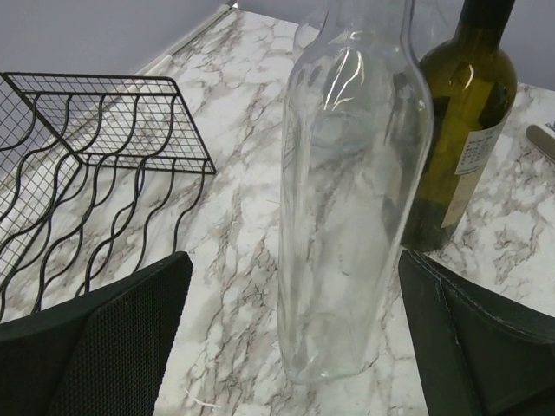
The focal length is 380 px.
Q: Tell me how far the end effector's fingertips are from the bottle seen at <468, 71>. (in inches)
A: 7.1
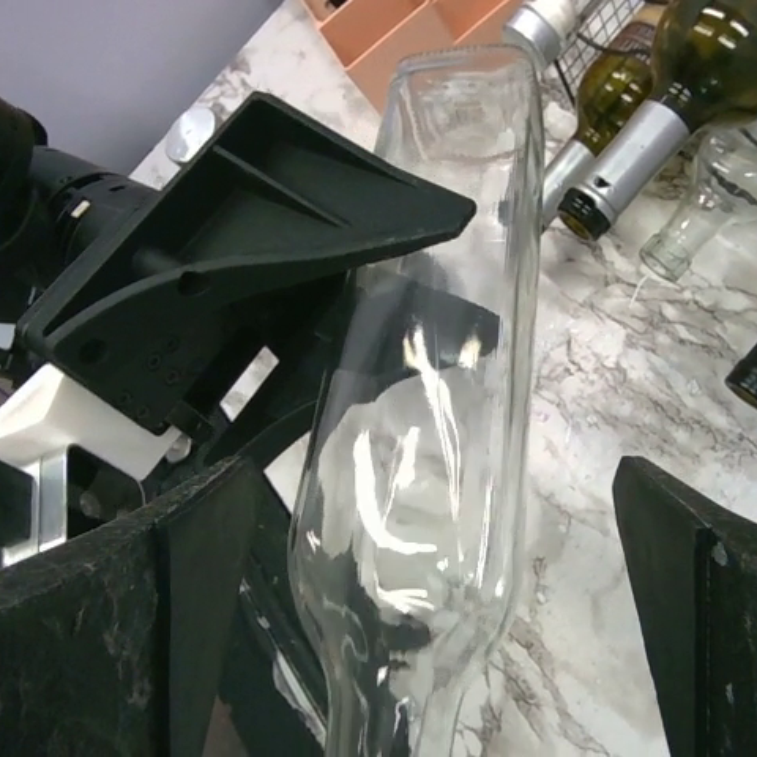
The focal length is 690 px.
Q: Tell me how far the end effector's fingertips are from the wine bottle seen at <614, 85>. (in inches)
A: 14.8
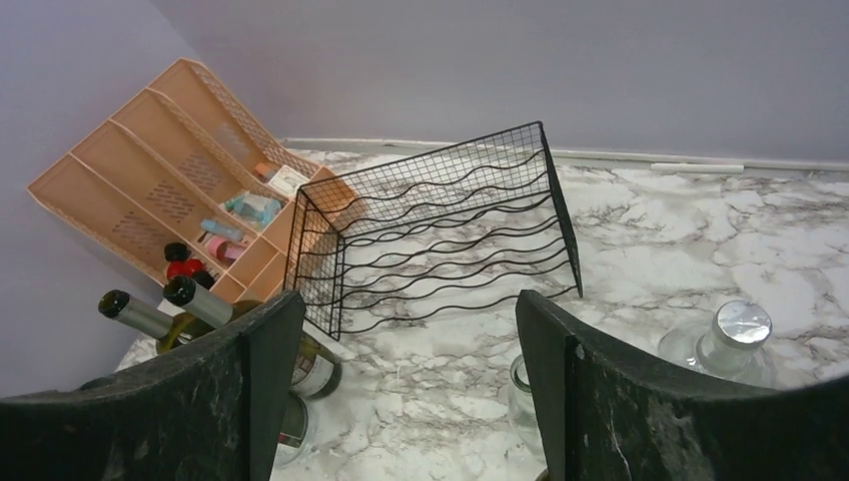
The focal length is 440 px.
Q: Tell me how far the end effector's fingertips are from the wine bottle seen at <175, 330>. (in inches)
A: 17.0
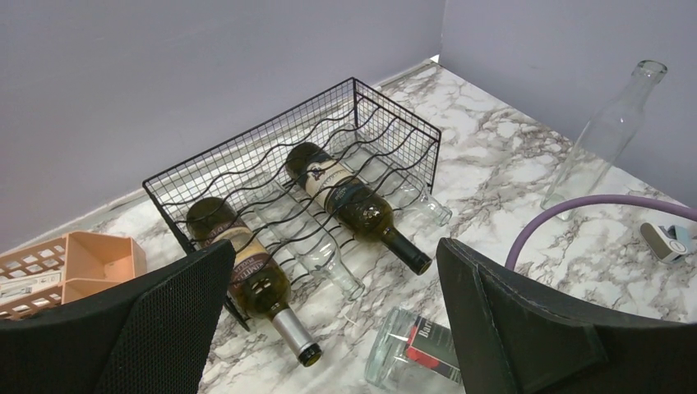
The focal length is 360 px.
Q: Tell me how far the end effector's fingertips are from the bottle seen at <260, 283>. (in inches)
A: 13.0
